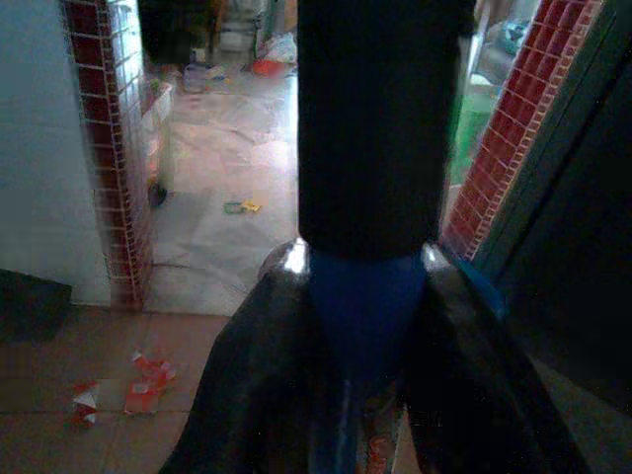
Operator: Estimate depth: the spot at [608, 25]. Report lengths in inches.
Robot: 30.5
Operator: Say the depth of the spot at [129, 355]. Report lengths in inches.
Robot: 38.3
Operator: What's the distance to the spot at [122, 394] from the camera position? Report lengths in inches.
Robot: 35.2
Operator: Which lies at the greater depth: the spot at [569, 185] or the spot at [321, 293]?
Robot: spot at [569, 185]
Operator: what is distance of the spot at [118, 154] to the camera
Report lengths in inches.
Robot: 32.2
